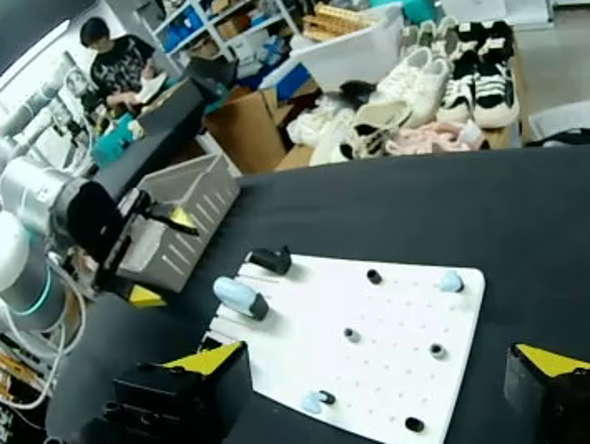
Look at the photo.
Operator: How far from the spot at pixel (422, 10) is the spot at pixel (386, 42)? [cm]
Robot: 28.3
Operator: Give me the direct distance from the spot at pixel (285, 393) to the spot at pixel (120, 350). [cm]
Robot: 38.6
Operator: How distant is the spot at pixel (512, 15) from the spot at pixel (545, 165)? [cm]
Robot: 114.5
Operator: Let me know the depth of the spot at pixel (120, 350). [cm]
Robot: 53.2
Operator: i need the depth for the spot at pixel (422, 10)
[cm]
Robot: 114.1
